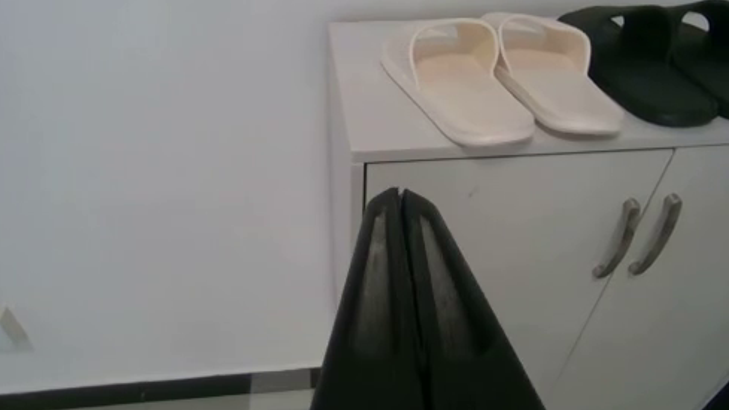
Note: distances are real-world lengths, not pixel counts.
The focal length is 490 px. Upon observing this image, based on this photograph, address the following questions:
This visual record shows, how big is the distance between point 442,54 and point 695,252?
295 millimetres

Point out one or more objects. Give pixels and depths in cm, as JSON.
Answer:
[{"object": "cream slippers", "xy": [500, 75], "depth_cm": 39.5}]

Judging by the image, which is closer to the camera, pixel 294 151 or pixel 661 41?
pixel 661 41

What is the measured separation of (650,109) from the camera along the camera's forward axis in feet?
1.203

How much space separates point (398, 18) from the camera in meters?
0.552

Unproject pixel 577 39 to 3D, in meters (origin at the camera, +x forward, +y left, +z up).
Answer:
(0.405, -0.175, 0.136)

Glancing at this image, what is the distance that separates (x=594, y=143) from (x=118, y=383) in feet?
2.915

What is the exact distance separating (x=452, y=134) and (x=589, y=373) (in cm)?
39.4

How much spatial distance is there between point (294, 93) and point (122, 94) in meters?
0.194

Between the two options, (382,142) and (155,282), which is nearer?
(382,142)

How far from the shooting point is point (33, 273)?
2.258ft

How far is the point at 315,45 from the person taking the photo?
1.811ft

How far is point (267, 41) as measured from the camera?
1.779 ft

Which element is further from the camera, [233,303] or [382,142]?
[233,303]

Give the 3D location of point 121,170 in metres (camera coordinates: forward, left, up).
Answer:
(0.607, 0.307, 0.043)

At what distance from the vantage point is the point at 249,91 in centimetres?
57.3

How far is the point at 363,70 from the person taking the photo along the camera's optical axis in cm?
41.7

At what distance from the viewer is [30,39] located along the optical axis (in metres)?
0.503
